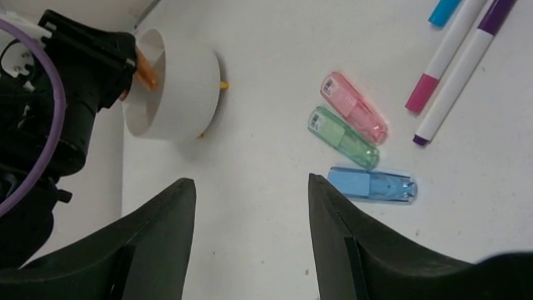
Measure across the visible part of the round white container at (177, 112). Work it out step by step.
Actual size ≈ 13.2 cm
Opposite edges: (162, 140), (183, 40)
Apparent size = √((183 - 162)² + (140 - 40)²) = 102 px
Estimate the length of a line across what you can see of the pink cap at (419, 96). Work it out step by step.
Actual size ≈ 3.0 cm
Opposite edges: (411, 111), (431, 77)
Apparent size = √((431 - 411)² + (111 - 77)²) = 39 px
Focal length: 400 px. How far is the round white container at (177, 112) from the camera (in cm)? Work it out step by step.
Distance = focal length · actual size / apparent size = 400 · 13.2 / 102 = 51.8 cm
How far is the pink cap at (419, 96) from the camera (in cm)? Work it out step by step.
Distance = focal length · actual size / apparent size = 400 · 3.0 / 39 = 30.8 cm
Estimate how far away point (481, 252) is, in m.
0.267
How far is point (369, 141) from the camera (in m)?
0.344
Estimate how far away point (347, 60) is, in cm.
37.9
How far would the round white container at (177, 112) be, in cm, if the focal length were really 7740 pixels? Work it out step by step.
Distance = focal length · actual size / apparent size = 7740 · 13.2 / 102 = 1001.6 cm
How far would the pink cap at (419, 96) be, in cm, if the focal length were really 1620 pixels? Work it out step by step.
Distance = focal length · actual size / apparent size = 1620 · 3.0 / 39 = 124.6 cm
